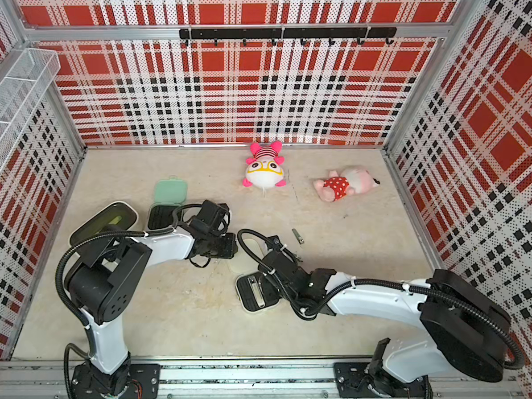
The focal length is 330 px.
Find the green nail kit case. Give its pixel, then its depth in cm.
(171, 192), 110.3 cm
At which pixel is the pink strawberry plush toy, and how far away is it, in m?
(336, 186), 1.041 m
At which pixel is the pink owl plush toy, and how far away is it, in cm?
(265, 166), 106.5 cm
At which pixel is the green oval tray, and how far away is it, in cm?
(117, 215), 96.9 cm
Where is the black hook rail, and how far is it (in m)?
(272, 34), 0.901 m
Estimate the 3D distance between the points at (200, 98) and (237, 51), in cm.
21.7
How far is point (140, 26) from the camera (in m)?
0.910
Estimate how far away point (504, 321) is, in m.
0.457
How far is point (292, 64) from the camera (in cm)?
102.4
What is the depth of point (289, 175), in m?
1.152
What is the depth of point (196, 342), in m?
0.816
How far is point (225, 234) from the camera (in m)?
0.871
